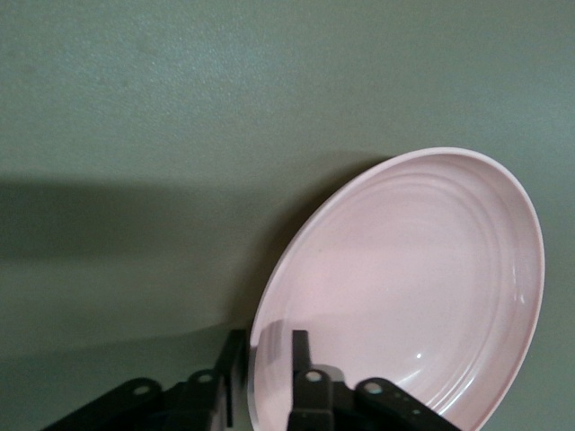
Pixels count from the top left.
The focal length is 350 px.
Euclidean the surface at x=217, y=36–the surface at x=278, y=347	14 cm
direct distance the surface at x=363, y=415–the surface at x=119, y=373	10 cm
camera-to-surface at x=217, y=36 distance	14 cm
closer: the surface at x=278, y=347 or the surface at x=480, y=281	the surface at x=278, y=347
camera-to-surface at x=363, y=415 distance	11 cm
farther object (the surface at x=119, y=373 | the surface at x=446, y=351)	the surface at x=446, y=351
